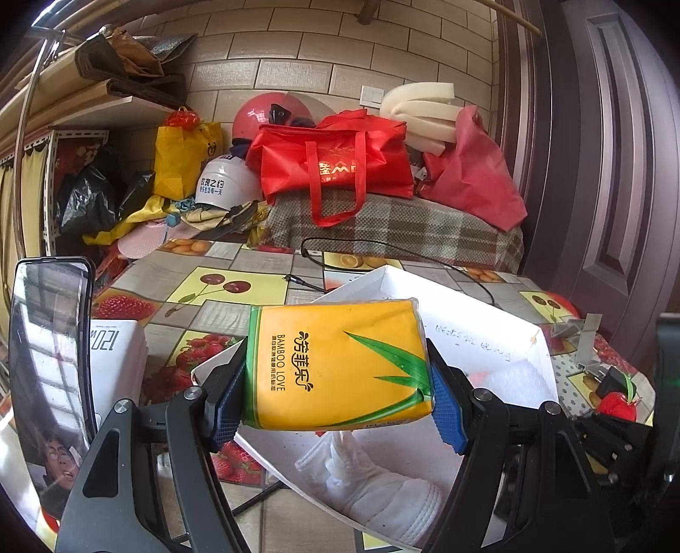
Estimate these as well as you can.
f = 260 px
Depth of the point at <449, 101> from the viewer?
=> 0.546 m
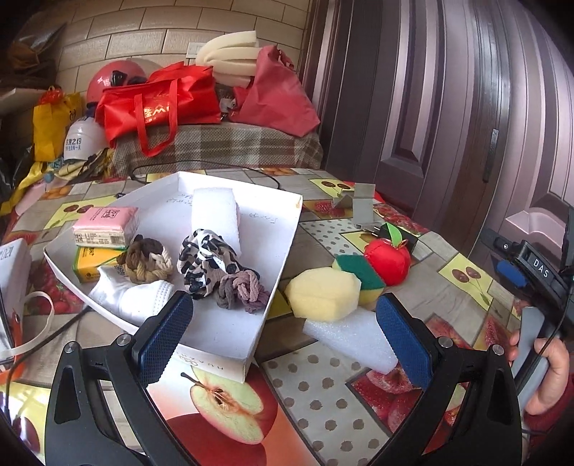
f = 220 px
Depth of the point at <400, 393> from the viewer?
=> 0.129 m
